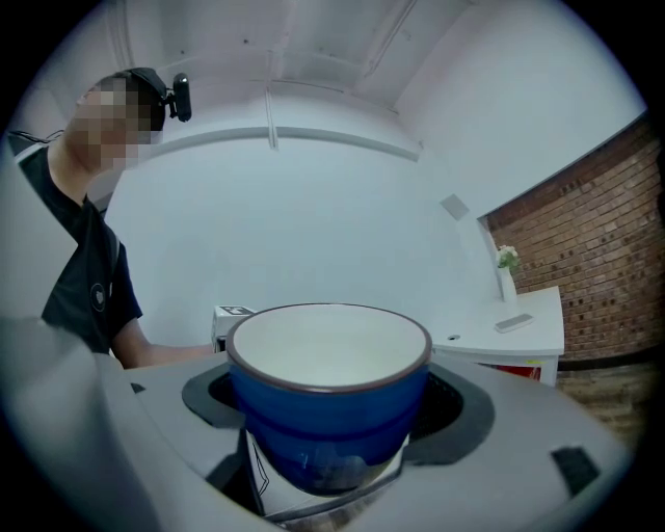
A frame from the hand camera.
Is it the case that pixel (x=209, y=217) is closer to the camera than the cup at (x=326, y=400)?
Nope
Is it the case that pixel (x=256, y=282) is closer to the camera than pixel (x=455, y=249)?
Yep
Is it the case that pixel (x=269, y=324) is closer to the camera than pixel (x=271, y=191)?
Yep
